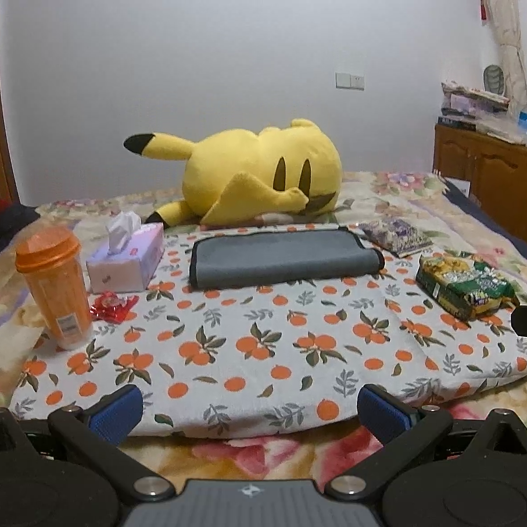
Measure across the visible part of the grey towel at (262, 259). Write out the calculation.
Physical size ~ 29.6 cm
Edge pixels: (189, 265), (377, 250)
Apparent size = sqrt((377 - 189)**2 + (265 - 250)**2) = 189 px
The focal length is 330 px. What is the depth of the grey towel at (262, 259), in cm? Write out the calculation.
Depth = focal length * physical size / apparent size = 330 * 29.6 / 189 = 51.7 cm
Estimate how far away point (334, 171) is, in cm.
72.2
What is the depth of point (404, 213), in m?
0.814
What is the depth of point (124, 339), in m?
0.385
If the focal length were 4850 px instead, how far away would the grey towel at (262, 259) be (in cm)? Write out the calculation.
Depth = focal length * physical size / apparent size = 4850 * 29.6 / 189 = 759.6 cm
